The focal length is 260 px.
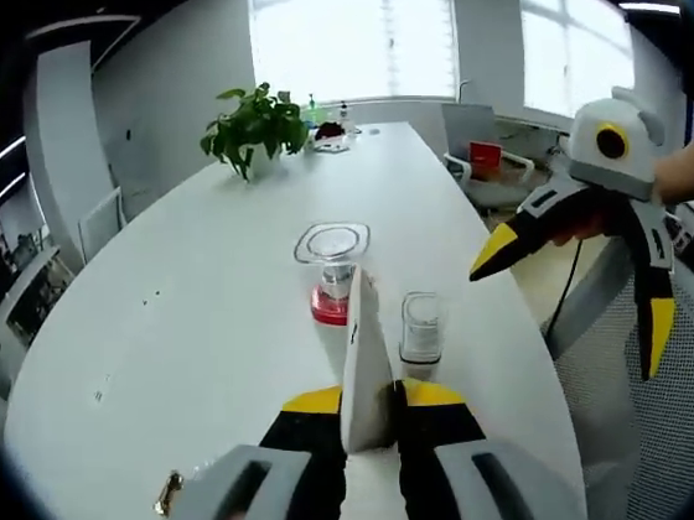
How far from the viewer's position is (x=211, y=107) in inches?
77.83

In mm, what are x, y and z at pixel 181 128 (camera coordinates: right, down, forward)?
(-1752, -1357, 2071)

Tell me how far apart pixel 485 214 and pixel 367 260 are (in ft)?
4.409

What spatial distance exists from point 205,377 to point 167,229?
55.5 cm

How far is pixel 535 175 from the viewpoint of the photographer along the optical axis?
158.0cm

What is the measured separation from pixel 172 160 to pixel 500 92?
336.4 centimetres

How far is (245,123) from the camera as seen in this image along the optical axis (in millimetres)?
695

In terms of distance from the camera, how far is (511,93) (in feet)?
5.524

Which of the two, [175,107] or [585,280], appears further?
[175,107]

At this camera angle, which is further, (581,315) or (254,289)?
(254,289)

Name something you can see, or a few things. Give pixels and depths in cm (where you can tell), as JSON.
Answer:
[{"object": "tube", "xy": [367, 374]}, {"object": "leafy potted plant", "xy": [255, 130], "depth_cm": 69.7}]

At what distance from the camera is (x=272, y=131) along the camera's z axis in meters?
0.739

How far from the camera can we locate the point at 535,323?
0.250m

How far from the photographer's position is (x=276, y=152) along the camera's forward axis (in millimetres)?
864

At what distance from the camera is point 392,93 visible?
1934 mm

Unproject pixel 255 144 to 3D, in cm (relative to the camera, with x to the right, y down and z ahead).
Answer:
(-28.8, -35.6, 72.3)

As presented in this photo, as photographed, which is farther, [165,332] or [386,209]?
[386,209]

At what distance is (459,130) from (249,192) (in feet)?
4.523
